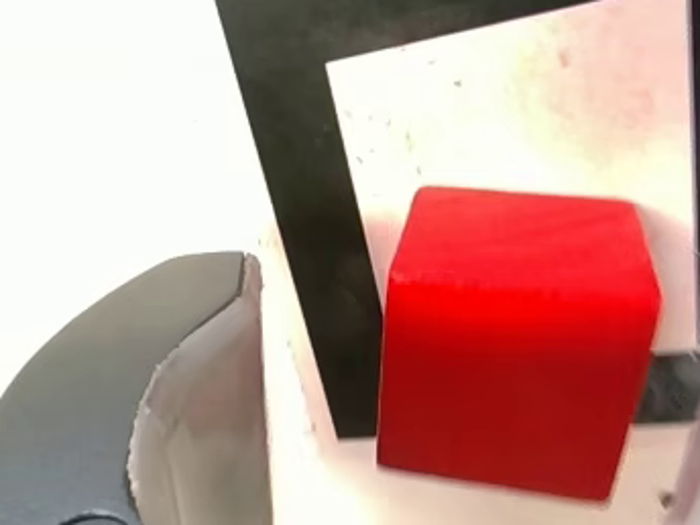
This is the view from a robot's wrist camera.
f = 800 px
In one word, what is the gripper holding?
Nothing
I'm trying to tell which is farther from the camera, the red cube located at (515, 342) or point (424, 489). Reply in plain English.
Given the red cube located at (515, 342) and point (424, 489), the farther one from the lens is point (424, 489).
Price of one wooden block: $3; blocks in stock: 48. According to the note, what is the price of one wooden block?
One wooden block costs $3.
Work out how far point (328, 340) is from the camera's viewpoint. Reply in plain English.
Seen from the camera, point (328, 340) lies at a depth of 181 mm.
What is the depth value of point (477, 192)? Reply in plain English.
The depth of point (477, 192) is 157 mm.
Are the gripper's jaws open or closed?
The gripper's jaws are open.
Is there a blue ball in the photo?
No, there isn't.
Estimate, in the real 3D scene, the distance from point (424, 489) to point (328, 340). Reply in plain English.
The distance from point (424, 489) to point (328, 340) is 47 mm.
